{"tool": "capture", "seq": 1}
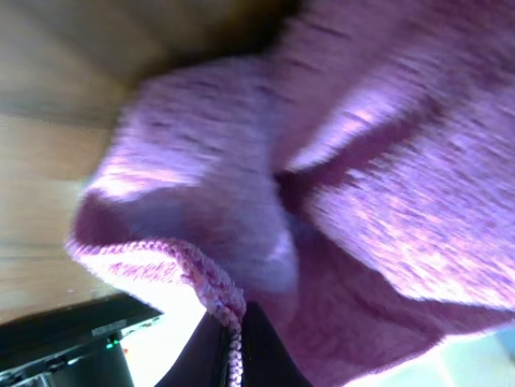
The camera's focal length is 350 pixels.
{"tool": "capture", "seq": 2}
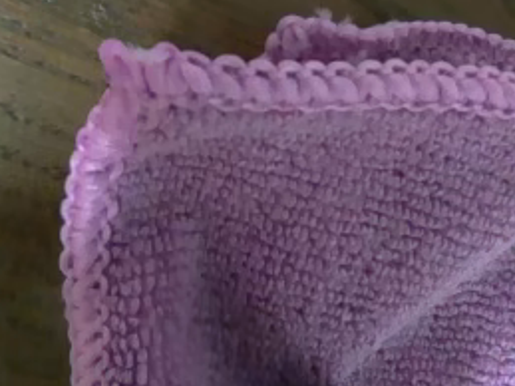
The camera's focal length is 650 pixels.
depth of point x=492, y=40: 3.6 in
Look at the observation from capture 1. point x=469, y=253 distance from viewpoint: 3.5 in
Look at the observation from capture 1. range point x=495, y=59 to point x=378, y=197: 1.5 in
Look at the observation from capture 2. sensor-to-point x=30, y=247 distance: 3.2 in
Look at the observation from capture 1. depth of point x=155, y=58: 2.8 in
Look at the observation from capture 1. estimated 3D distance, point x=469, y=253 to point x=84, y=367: 12.2 in
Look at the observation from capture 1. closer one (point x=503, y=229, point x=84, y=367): Point x=503, y=229
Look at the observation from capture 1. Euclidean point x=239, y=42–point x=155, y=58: 0.8 in
